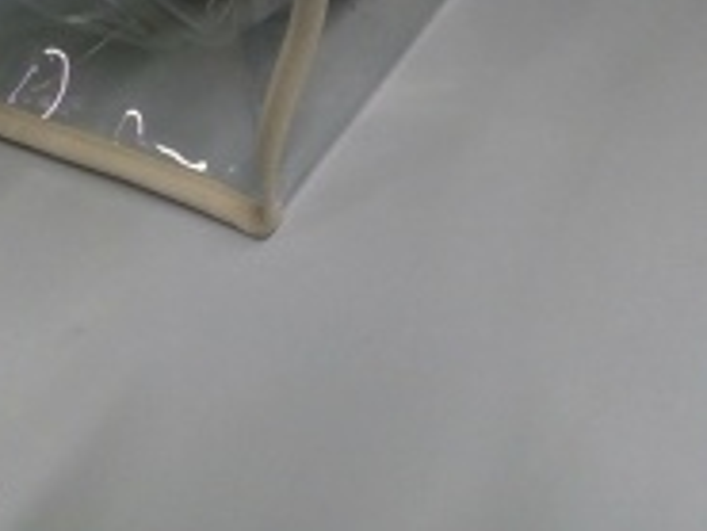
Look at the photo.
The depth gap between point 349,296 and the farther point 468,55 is 79 millimetres.
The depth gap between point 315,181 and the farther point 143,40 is 48 millimetres.
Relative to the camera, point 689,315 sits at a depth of 244 millimetres.
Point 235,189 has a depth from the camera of 268 millimetres.
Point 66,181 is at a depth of 268 millimetres.
